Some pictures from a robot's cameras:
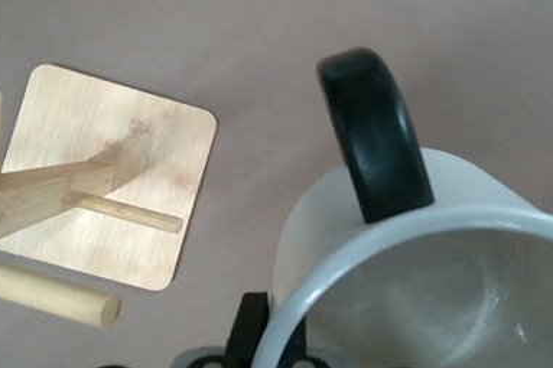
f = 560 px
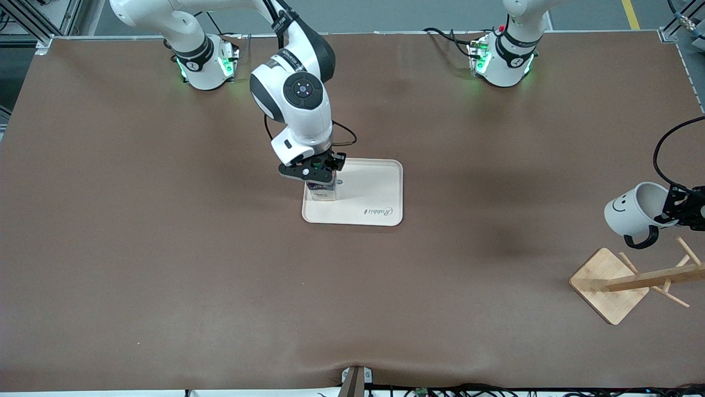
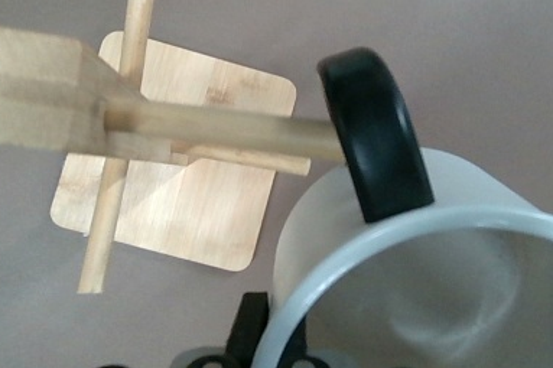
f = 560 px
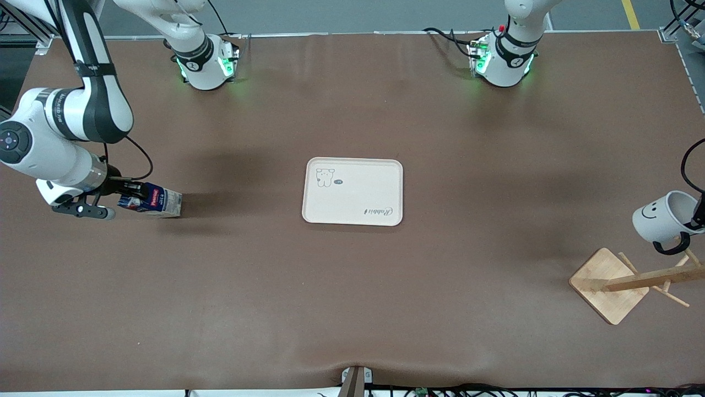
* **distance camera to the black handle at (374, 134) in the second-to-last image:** 4.7 inches
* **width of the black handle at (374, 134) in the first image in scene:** 0.6 inches
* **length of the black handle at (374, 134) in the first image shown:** 1.5 inches
